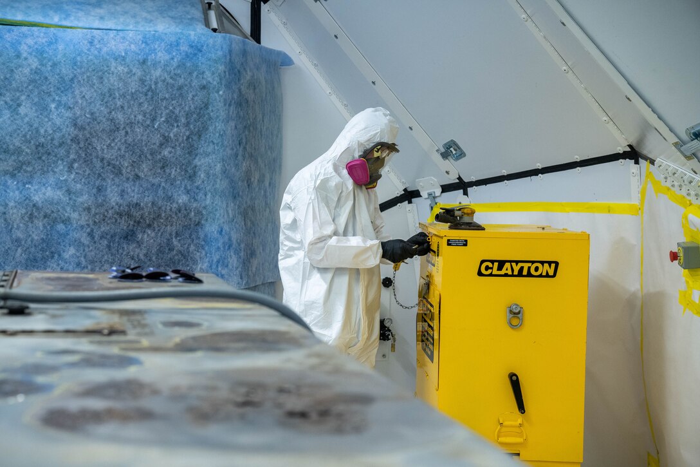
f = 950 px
The actual distance between the person in white protective suit at (342, 238) and the respirator mask at (371, 164) is close to 1.2 feet.
The z-distance from the camera to the respirator mask at (371, 164) is 13.7 feet.
The Euclidean distance from the point at (14, 152) to the point at (577, 86) measures 9.0 feet.
From the camera's viewpoint, the farther of the point at (577, 86) and the point at (14, 152) is the point at (14, 152).
The straight-line distance between the point at (356, 320) and the point at (632, 236) is 4.0 feet.
Relative to the camera, the point at (632, 236) sits at a depth of 12.7 feet.
The distance between the lens and the person in white protective suit at (342, 238) is 13.3 feet.
The point at (356, 320) appears at a camera distance of 13.7 feet.
